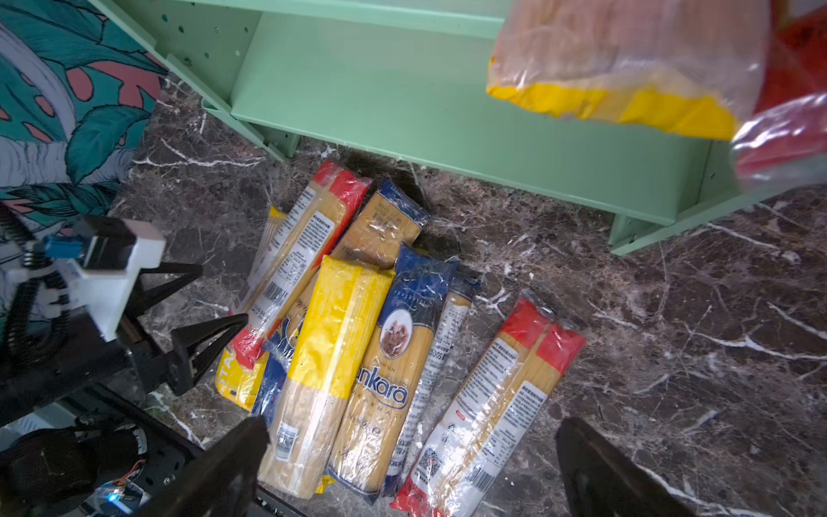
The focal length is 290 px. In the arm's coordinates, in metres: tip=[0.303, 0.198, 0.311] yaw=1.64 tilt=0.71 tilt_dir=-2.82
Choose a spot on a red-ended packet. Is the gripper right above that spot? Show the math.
Red-ended packet: at (515, 375)
Spot straight below the gripper: (455, 359)
Error right in the image ≈ 0.068 m
Error up in the image ≈ -0.014 m
Image right, in the arm's axes = (cos(yaw), sin(yaw)) = (cos(1.64), sin(1.64)) = (-0.069, 0.998)
Image up, in the arm's axes = (-sin(yaw), cos(yaw)) = (-0.998, -0.069)
Move = error right × image right + error up × image up = 0.068 × (-0.069, 0.998) + (-0.014) × (-0.998, -0.069) = (0.009, 0.069) m
Goal = tip + move = (0.303, 0.198) + (0.009, 0.069) = (0.312, 0.267) m
Length of the move = √(0.009² + 0.069²) = 0.070 m
Lined up (within 0.02 m)? 0.070 ≥ 0.02, so no
